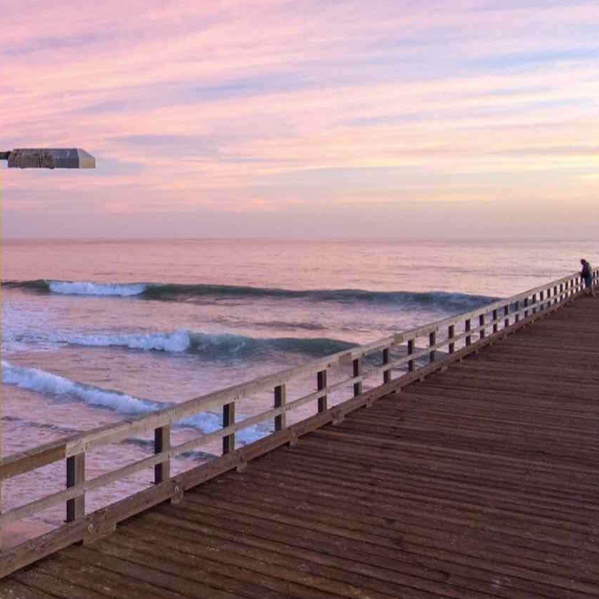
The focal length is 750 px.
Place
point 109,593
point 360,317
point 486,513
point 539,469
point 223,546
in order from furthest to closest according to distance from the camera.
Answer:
point 360,317, point 539,469, point 486,513, point 223,546, point 109,593

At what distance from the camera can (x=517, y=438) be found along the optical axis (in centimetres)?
976

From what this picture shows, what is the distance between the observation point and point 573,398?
39.8 feet

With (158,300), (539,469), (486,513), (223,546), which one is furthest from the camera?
(158,300)

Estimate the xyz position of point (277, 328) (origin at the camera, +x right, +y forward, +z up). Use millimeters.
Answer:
(-1251, 41359, -1511)

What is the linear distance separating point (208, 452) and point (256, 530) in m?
10.9

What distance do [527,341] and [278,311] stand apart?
1269 inches

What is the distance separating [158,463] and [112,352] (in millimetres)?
25219

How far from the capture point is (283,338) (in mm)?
35774

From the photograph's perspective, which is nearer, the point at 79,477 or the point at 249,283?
the point at 79,477

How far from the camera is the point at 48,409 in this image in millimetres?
20122

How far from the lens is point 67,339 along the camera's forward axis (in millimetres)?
34139

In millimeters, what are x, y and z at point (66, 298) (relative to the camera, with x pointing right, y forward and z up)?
(-18066, 57723, 118)

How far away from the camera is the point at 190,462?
51.6 ft

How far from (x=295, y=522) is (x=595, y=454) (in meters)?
4.28

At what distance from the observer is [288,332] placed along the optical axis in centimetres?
3968

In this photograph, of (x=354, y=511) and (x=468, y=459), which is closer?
(x=354, y=511)

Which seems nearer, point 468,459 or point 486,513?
point 486,513

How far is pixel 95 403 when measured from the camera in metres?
21.2

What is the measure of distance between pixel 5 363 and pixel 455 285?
46.1 metres

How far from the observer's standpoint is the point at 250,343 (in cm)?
3472

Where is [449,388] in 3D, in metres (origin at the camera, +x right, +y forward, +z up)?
(2.37, 12.51, -1.39)

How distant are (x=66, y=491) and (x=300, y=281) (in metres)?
62.6
